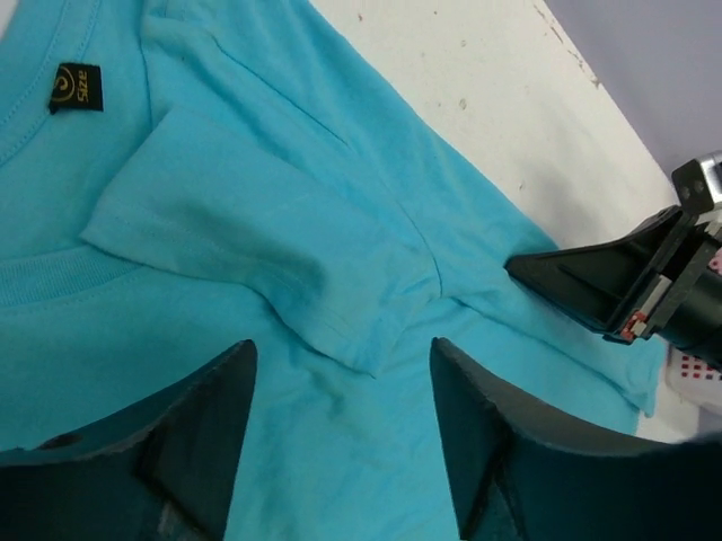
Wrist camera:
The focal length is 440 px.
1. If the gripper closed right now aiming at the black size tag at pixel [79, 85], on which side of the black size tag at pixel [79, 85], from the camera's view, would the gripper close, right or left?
right
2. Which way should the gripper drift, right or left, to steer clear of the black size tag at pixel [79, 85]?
right
